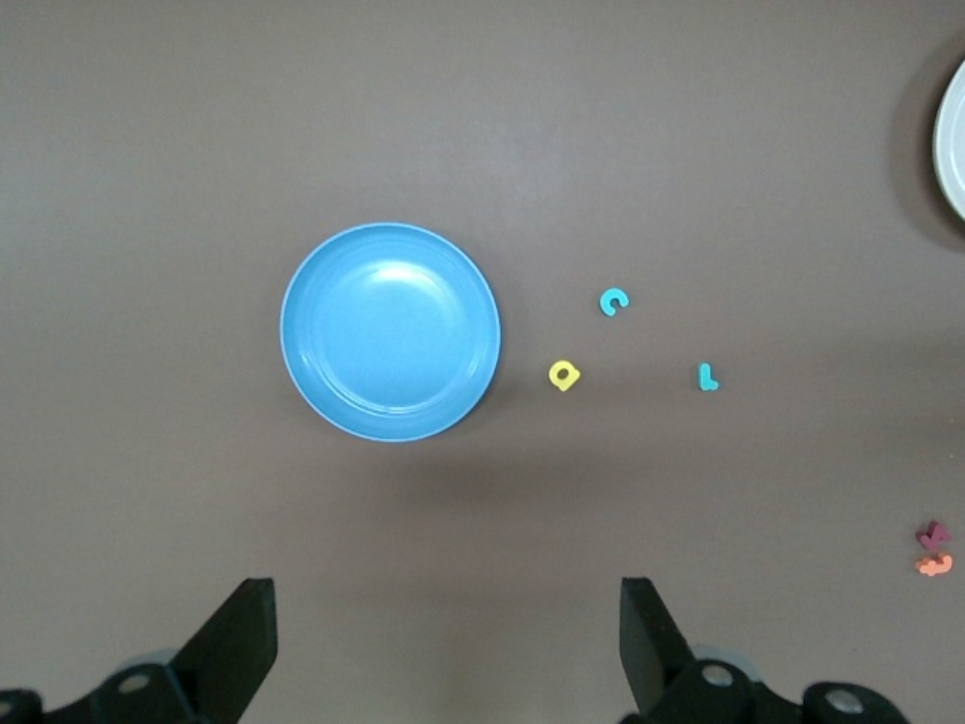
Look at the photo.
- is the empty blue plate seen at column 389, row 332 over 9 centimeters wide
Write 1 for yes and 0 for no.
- 1
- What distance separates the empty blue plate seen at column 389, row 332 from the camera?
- 540 millimeters
